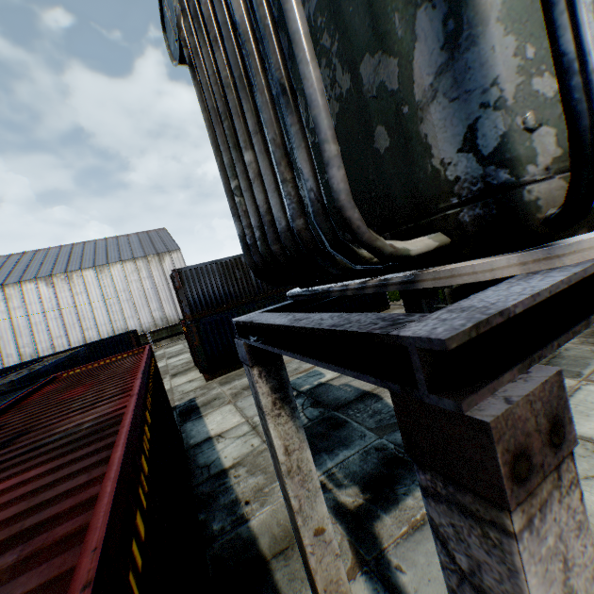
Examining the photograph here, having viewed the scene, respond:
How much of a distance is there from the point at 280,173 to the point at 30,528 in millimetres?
2517

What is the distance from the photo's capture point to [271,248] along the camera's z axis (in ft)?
7.15

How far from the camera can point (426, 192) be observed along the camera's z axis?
4.94 ft

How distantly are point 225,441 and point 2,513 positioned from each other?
22.3 feet

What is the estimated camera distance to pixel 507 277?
1.66 meters

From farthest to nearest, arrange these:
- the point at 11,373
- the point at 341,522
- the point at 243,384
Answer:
the point at 11,373, the point at 243,384, the point at 341,522

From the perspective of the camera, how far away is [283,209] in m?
1.77

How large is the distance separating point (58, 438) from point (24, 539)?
1873 mm

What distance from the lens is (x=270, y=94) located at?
155 cm

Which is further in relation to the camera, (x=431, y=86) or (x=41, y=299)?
(x=41, y=299)

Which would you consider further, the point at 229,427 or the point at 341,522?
the point at 229,427

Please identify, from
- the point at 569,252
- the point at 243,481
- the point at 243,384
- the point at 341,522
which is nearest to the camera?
the point at 569,252

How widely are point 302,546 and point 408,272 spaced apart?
285 cm

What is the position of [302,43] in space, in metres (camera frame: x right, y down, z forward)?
(0.02, -1.00, 1.19)

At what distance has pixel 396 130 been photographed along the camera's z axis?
1.56 meters

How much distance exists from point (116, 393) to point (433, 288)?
4.90 metres

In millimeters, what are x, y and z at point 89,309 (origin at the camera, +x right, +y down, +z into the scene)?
(-24195, 1475, 35246)

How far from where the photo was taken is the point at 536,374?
2.69 feet

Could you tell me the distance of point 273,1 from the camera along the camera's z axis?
2.14m

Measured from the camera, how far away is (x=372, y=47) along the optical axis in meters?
1.54

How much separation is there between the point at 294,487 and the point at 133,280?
133 feet

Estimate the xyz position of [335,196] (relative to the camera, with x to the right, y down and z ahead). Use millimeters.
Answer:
(157, -416, 1245)

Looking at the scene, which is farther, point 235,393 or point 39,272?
point 39,272
